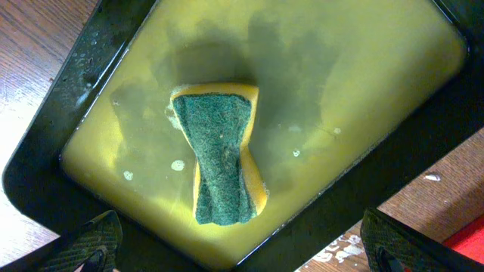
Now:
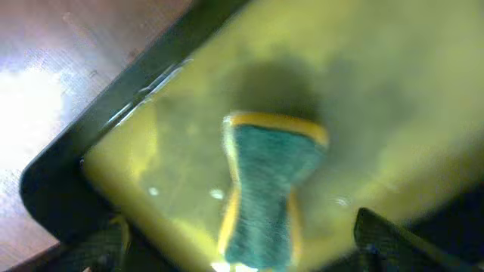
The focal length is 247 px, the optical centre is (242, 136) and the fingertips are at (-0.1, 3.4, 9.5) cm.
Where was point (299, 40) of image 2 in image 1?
[221, 13]
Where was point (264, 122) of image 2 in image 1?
[197, 90]
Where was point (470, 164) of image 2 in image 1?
[401, 96]
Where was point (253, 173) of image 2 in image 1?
[200, 138]
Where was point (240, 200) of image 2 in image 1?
[198, 166]
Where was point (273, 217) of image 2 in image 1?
[229, 175]
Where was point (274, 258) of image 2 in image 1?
[238, 211]
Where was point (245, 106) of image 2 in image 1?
[187, 83]
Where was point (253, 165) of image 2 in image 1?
[198, 131]
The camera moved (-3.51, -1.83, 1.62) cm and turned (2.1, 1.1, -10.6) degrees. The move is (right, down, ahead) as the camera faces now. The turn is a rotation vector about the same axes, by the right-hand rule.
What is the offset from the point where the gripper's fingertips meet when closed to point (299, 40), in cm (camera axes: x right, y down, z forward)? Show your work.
In image 1: (221, 13)
Lens distortion: small
Without the rotation = (221, 13) rotated by (-2.1, -1.1, 10.6) degrees = (238, 22)
Disparity in x = 238 - 299 = -61 px
Pixels from centre = 238 - 242 = -4 px
Depth = (focal length × move right - pixels from centre × move ahead) / disparity = (247 × (-3.51) - (-4) × 1.62) / (-61) = (-866.97 - (-6.48)) / (-61) = -860.49 / (-61) = 14.1 cm
Right of the camera = (x - centre x) × depth / focal length = (299 - 242) × 14.1 / 247 = 3.3 cm
Down from the camera = (y - centre y) × depth / focal length = (40 - 136) × 14.1 / 247 = -5.5 cm
From the fingertips = (right, down, depth) - fingertips = (3.3, -5.5, 14.1) - (-0.1, 3.4, 9.5) = (3.4, -8.9, 4.6) cm
If I closed now, would that point be between the fingertips? no
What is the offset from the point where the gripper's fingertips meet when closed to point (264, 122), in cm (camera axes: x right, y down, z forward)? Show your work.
In image 1: (197, 90)
Lens distortion: small
Without the rotation = (197, 90) rotated by (-2.1, -1.1, 10.6) degrees = (201, 91)
Disparity in x = 201 - 264 = -63 px
Pixels from centre = 201 - 242 = -41 px
Depth = (focal length × move right - pixels from centre × move ahead) / disparity = (247 × (-3.51) - (-41) × 1.62) / (-63) = (-866.97 - (-66.42)) / (-63) = -800.55 / (-63) = 12.7 cm
Right of the camera = (x - centre x) × depth / focal length = (264 - 242) × 12.7 / 247 = 1.1 cm
Down from the camera = (y - centre y) × depth / focal length = (122 - 136) × 12.7 / 247 = -0.7 cm
From the fingertips = (right, down, depth) - fingertips = (1.1, -0.7, 12.7) - (-0.1, 3.4, 9.5) = (1.2, -4.1, 3.2) cm
If I closed now, would that point be between the fingertips? no
